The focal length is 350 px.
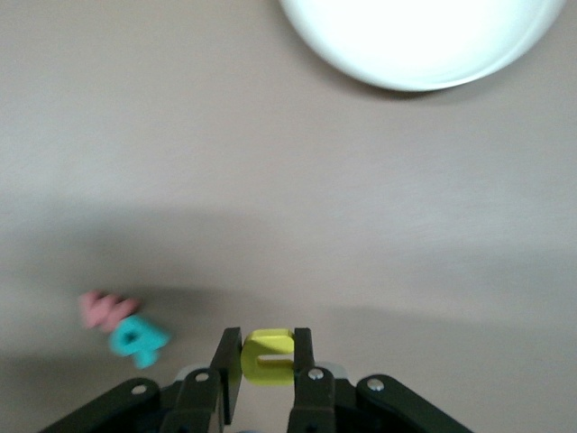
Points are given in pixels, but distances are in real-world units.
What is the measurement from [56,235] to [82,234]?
0.065 ft

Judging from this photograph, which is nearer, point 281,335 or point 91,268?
point 281,335

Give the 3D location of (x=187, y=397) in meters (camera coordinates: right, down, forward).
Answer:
(-0.031, 0.054, 0.104)

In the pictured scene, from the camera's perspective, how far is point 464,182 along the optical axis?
0.859 ft

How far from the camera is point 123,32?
0.26 m

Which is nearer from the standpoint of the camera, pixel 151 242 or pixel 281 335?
pixel 281 335

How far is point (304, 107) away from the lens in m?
0.26

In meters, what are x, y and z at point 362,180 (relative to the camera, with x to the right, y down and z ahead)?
(0.054, -0.028, 0.261)

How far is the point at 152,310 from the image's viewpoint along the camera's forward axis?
0.852ft

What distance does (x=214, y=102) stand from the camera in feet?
0.85

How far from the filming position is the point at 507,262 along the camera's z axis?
0.26 metres

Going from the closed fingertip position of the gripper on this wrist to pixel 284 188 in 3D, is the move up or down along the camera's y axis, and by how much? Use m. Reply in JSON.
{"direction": "up", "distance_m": 0.081}

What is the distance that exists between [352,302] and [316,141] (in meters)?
0.12

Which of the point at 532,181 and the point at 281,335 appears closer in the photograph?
the point at 281,335

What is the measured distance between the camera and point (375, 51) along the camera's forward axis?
0.26m

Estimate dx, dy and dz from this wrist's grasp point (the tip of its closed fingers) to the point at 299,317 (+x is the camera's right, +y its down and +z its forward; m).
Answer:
(0.018, 0.015, 0.097)

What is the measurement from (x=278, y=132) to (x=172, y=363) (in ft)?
0.62

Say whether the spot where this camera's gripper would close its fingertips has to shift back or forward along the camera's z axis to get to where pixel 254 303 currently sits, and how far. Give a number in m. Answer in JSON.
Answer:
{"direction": "forward", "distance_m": 0.096}

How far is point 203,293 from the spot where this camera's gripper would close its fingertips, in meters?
0.11

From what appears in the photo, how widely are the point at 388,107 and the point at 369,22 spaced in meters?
0.06

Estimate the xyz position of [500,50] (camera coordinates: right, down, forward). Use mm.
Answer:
(149, -119, 245)

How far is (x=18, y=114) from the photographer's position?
0.26 metres

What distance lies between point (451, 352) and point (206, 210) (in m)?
0.21

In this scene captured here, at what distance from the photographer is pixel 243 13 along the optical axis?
0.848 feet

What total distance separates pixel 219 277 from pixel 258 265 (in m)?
0.03
